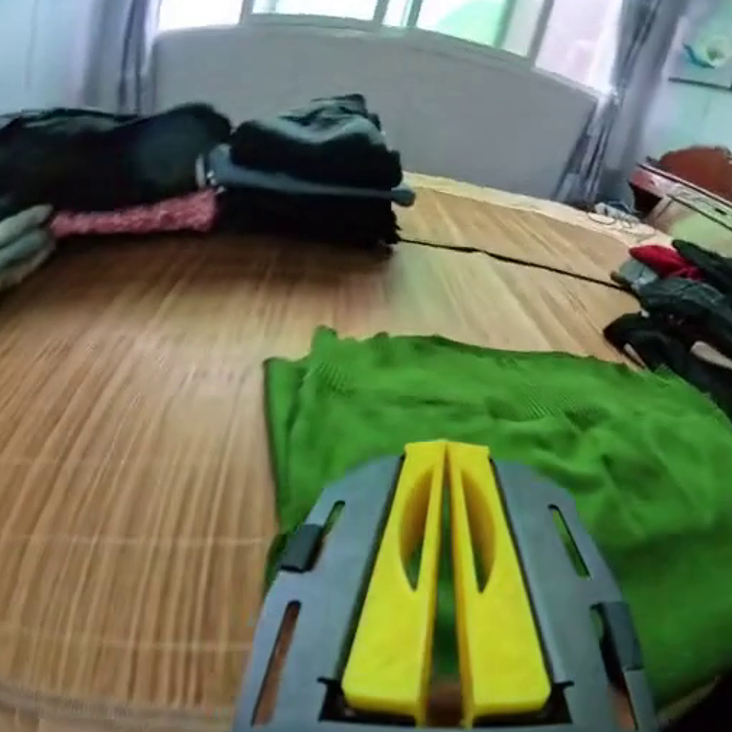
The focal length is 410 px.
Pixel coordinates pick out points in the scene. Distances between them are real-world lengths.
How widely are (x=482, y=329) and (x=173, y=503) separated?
17.61 inches

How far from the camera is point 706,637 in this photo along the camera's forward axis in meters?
0.18

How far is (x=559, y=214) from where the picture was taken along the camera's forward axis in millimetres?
1542

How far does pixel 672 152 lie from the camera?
5.949 feet

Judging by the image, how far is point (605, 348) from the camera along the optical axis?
0.59m

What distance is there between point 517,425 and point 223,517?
0.27m

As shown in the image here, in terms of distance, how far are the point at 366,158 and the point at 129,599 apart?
2.296ft

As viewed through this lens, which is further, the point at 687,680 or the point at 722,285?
the point at 722,285

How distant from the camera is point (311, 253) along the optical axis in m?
0.73

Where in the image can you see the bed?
(75, 469)

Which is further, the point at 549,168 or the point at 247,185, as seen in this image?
the point at 549,168

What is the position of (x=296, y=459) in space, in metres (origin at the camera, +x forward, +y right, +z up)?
(0.301, -0.053, -0.068)

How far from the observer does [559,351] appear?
0.55 m

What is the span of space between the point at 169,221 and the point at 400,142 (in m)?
2.02

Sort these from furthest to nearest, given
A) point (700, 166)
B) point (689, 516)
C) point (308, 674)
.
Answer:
point (700, 166) > point (689, 516) > point (308, 674)

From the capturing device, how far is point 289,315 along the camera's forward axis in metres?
0.54

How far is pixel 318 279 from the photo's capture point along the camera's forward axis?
64.4cm

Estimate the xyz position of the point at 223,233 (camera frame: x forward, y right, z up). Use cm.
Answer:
(78.9, -28.6, 26.9)

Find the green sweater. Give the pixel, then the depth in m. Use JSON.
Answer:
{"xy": [597, 456], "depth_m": 0.316}
